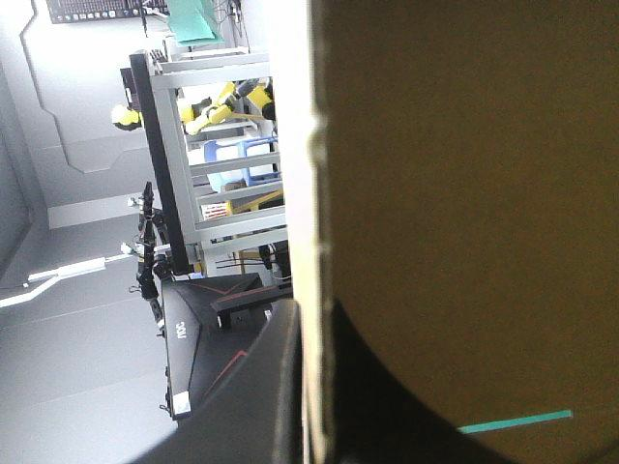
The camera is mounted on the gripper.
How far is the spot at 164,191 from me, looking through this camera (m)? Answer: 1.71
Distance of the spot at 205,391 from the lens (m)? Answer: 1.37
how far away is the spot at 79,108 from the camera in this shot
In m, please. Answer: 5.08
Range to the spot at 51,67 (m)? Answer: 4.87
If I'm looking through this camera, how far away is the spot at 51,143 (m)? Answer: 5.16
